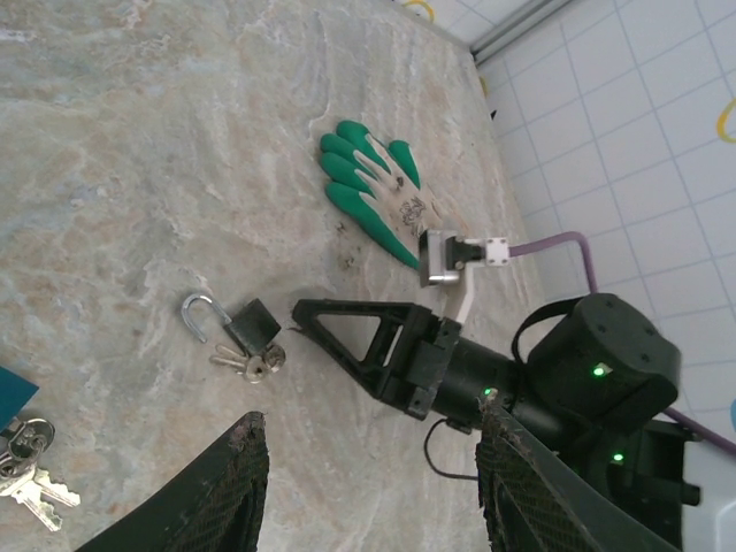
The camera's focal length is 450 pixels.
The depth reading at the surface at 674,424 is 11.7 inches.
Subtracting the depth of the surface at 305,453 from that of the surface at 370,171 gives 4.0 inches.
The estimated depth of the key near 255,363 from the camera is 12.3 inches.
